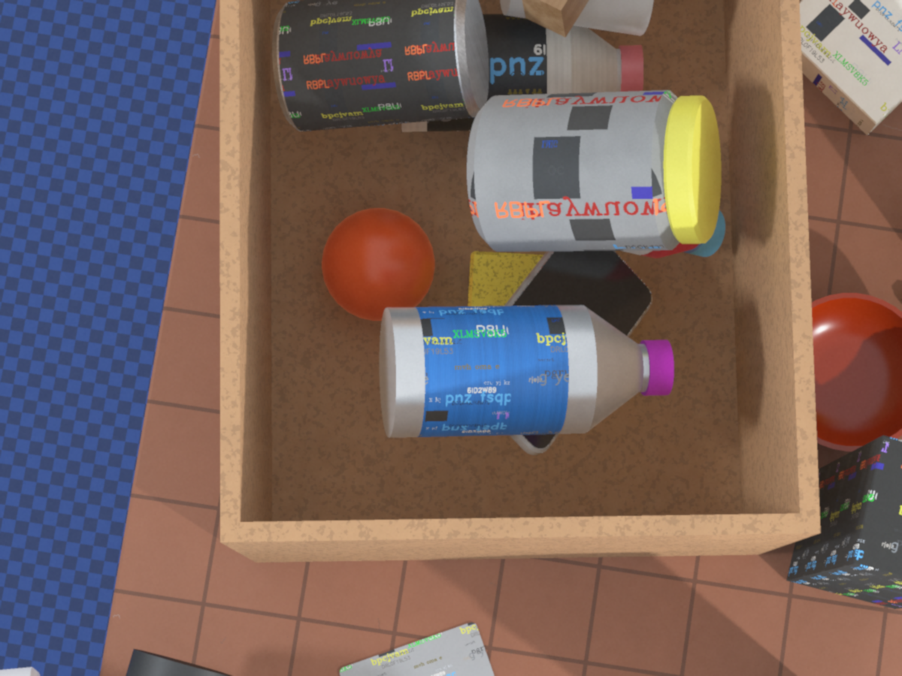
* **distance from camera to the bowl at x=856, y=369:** 1.35 m
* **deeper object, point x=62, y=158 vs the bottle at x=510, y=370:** Point x=62, y=158
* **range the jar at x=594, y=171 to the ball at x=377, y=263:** 0.18 m
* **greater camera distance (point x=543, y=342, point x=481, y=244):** Point x=481, y=244
